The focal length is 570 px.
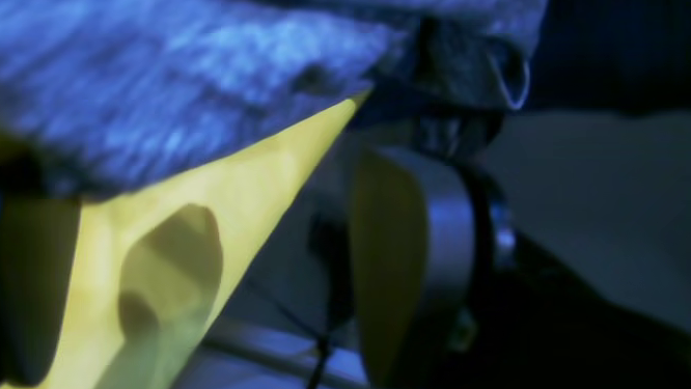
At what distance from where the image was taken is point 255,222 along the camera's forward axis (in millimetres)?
168

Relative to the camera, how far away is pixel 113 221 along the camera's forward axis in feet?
0.396

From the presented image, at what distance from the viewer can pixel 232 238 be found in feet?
0.525

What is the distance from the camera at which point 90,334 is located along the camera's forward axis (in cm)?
11.9
